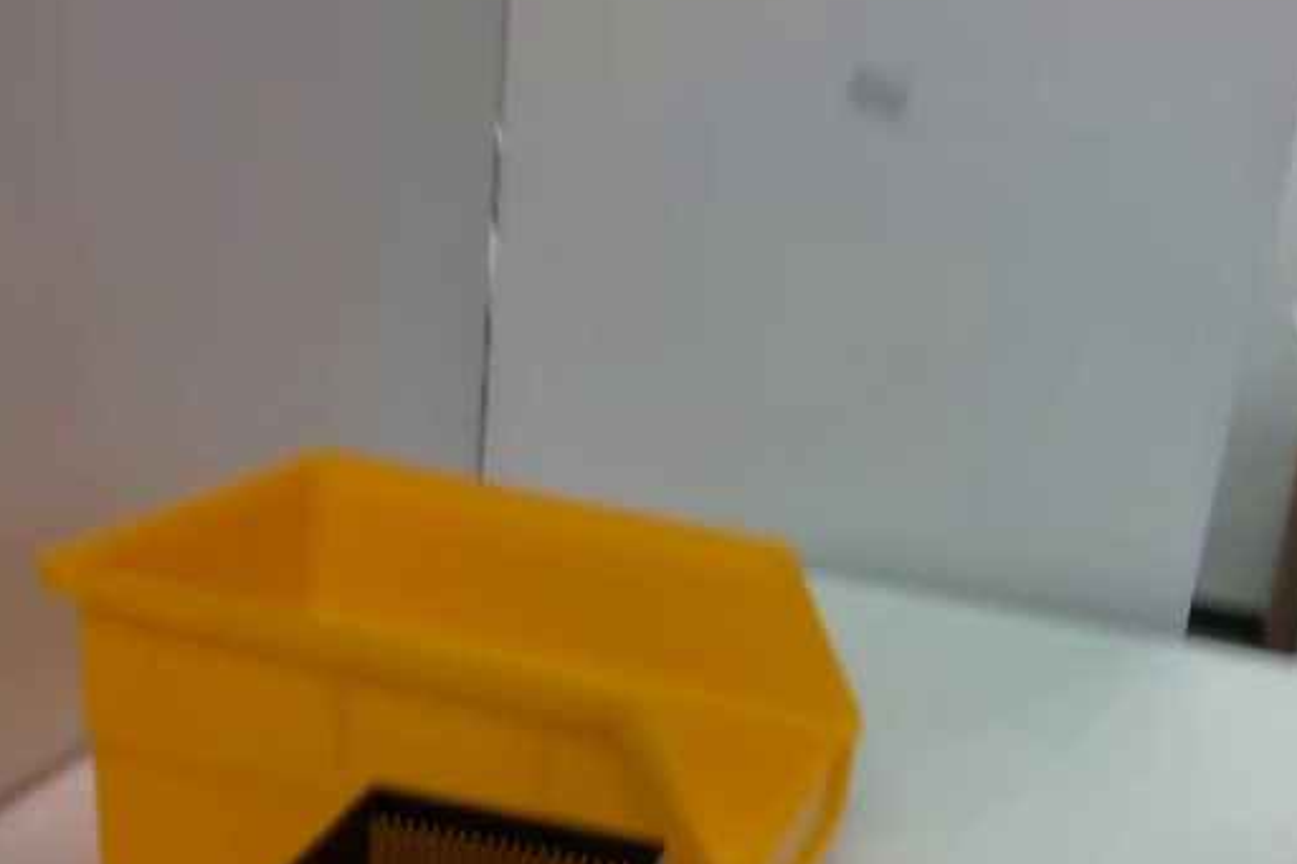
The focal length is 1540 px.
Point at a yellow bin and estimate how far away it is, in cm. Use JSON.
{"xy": [459, 677], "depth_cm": 40.9}
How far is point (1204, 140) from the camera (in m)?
0.747
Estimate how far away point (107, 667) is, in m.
0.450
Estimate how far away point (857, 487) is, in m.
0.840
